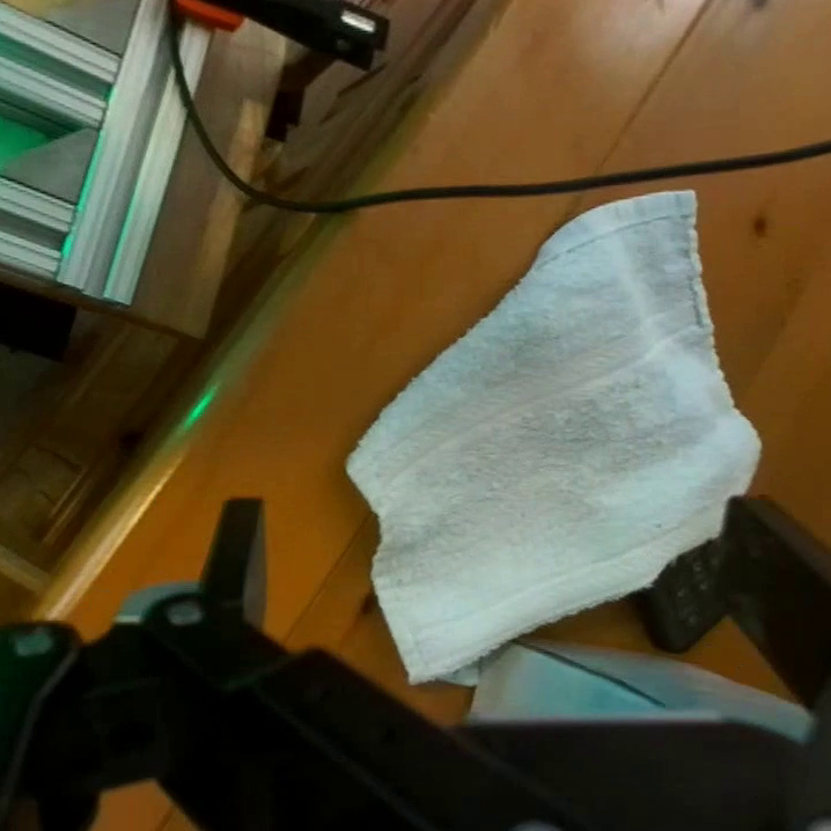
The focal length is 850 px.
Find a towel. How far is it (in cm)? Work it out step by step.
Position in the image: (552, 440)
Opposite edges: (485, 316), (635, 591)
Size in pixels = √((635 - 485)² + (591 - 316)²) = 313 px
Physical size ≈ 13.7 cm
Depth = focal length · physical size / size in pixels = 850 · 13.7 / 313 = 37.2 cm
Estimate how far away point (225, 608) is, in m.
0.120
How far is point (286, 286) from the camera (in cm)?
34.6
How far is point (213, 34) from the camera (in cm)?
42.1
